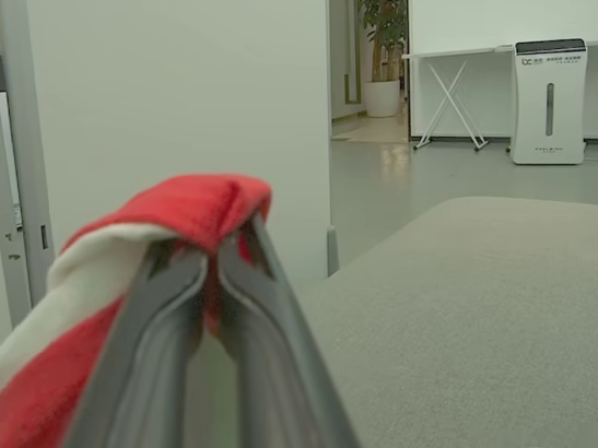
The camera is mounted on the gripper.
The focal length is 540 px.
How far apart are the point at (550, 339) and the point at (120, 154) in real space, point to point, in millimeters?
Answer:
634 mm
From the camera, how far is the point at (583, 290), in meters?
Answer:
0.820 m
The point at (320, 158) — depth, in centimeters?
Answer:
149.3 cm
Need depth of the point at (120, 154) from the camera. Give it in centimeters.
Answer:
83.4 cm
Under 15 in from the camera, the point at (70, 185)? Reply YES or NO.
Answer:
NO
